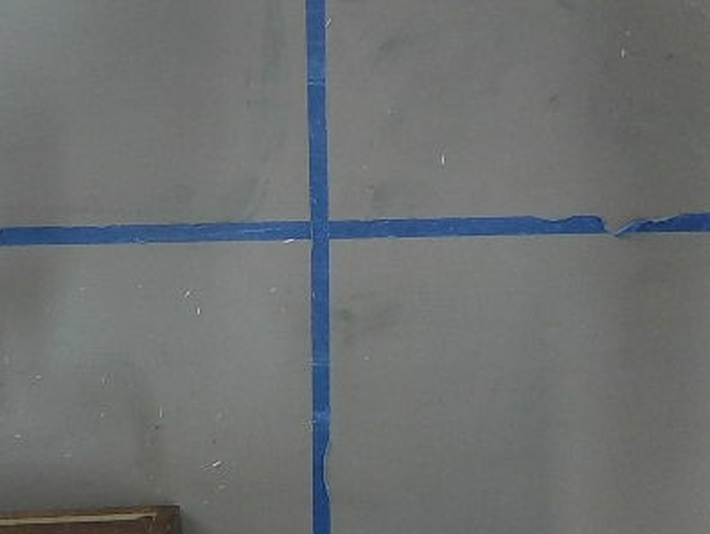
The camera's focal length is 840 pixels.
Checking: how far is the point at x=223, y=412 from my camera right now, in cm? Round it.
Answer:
46 cm
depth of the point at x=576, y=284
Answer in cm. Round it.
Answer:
47 cm
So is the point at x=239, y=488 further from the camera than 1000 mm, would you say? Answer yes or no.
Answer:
No
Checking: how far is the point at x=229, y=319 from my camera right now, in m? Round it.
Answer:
0.45 m
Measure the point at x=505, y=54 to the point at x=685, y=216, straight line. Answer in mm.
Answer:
130 mm
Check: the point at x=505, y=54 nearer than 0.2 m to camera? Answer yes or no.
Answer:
No
